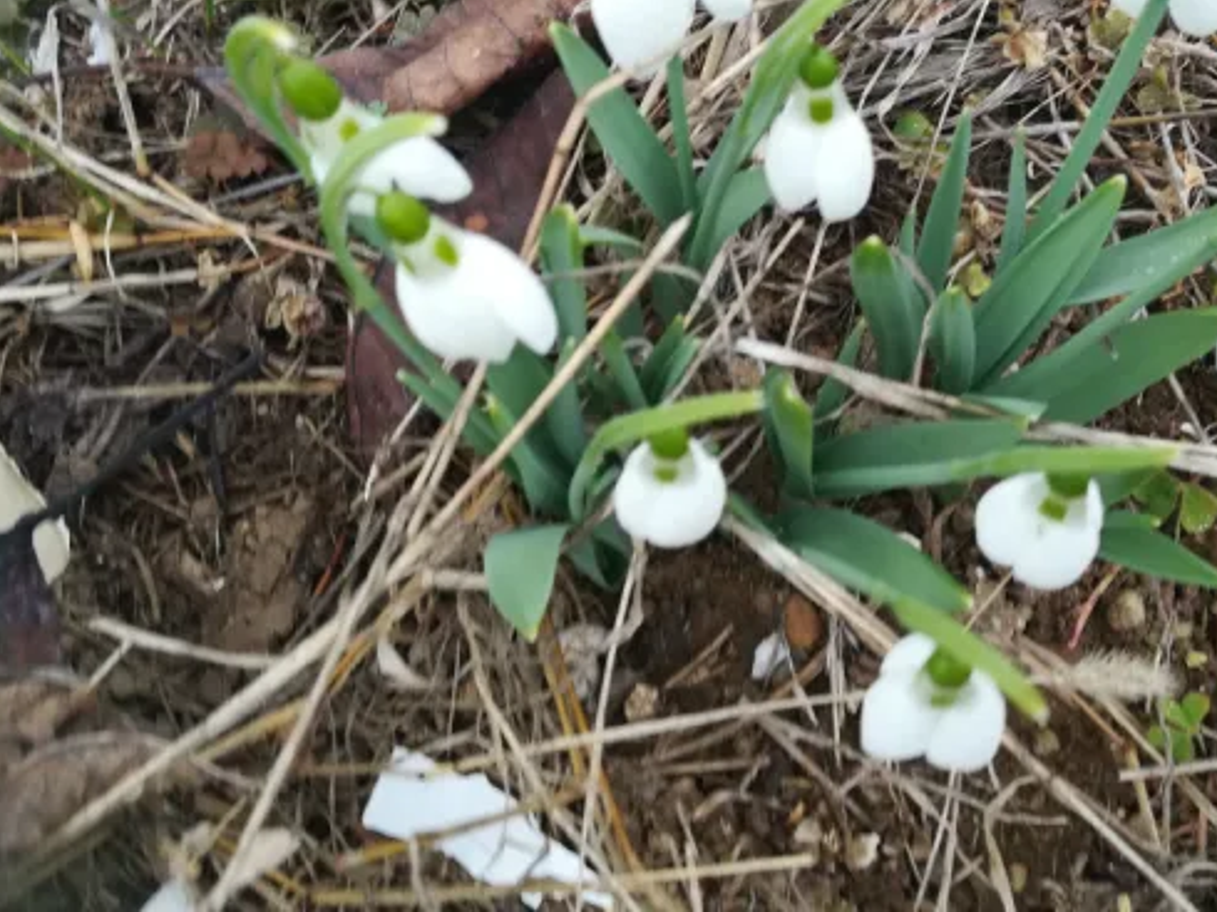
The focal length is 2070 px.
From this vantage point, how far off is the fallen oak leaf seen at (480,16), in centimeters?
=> 31.9 cm.
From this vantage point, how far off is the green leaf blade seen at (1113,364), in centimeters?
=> 26.2 cm.
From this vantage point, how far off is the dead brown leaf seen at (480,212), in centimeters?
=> 30.3 cm.
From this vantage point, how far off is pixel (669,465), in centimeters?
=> 23.1 cm.
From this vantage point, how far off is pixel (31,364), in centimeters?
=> 30.4 cm.
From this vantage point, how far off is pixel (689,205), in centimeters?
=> 27.8 cm.
